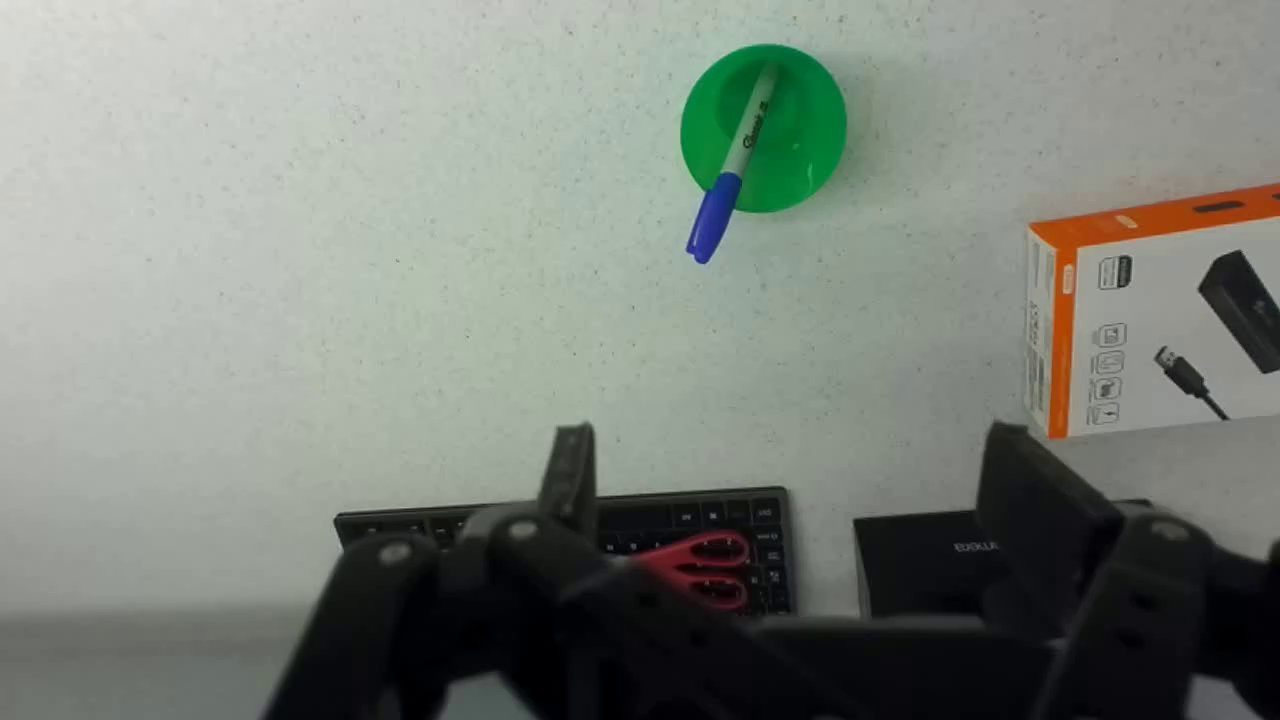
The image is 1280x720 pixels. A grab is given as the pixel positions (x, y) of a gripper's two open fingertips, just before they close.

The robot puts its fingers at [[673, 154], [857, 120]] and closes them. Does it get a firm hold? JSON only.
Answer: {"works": true}

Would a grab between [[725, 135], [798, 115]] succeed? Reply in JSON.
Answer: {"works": false, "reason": "slips"}

